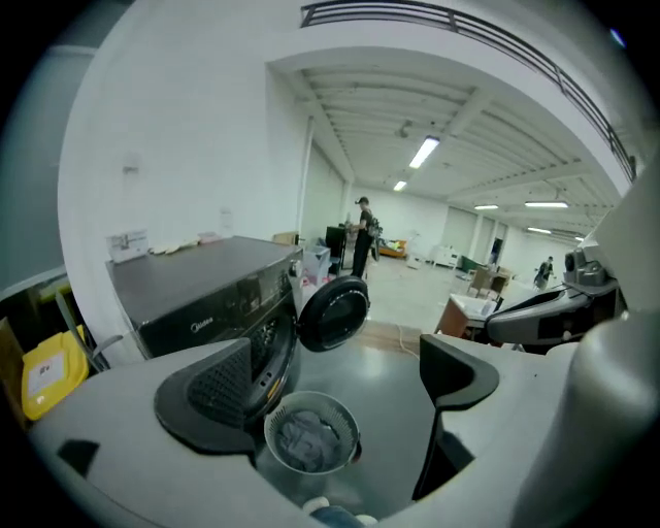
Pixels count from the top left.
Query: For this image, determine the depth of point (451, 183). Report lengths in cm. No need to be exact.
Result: 344
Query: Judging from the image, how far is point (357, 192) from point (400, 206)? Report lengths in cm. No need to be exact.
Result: 172
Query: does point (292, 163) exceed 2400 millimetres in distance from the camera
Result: no
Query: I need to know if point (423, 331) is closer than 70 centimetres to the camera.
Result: no
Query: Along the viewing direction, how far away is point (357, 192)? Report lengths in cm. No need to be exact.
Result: 563
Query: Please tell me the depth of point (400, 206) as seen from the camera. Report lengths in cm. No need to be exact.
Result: 539
